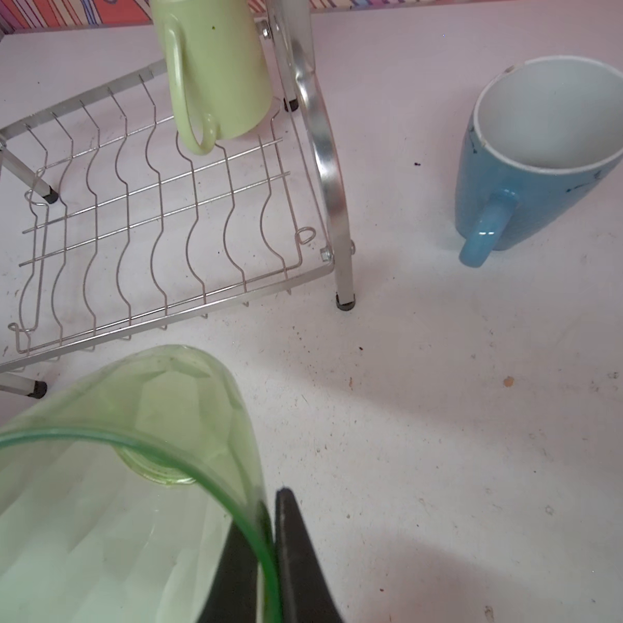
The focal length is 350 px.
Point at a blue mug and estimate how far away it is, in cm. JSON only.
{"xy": [557, 122], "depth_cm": 23.0}
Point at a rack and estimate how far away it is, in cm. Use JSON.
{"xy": [159, 234], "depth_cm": 36.9}
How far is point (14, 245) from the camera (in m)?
0.425
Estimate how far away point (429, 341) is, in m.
0.272
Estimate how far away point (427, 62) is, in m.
0.365
